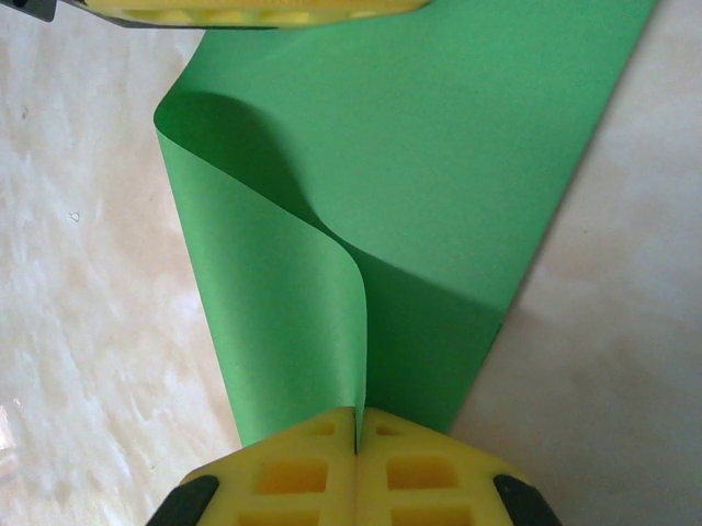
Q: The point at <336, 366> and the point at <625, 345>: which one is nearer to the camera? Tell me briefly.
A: The closer one is the point at <625, 345>.
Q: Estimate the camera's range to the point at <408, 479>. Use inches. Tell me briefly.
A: 2.9 inches from the camera.
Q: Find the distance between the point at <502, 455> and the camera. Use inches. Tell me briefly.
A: Roughly 3.1 inches from the viewpoint.
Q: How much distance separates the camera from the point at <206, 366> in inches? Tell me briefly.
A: 4.8 inches, roughly.
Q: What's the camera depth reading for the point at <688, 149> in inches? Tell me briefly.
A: Looks like 2.5 inches.
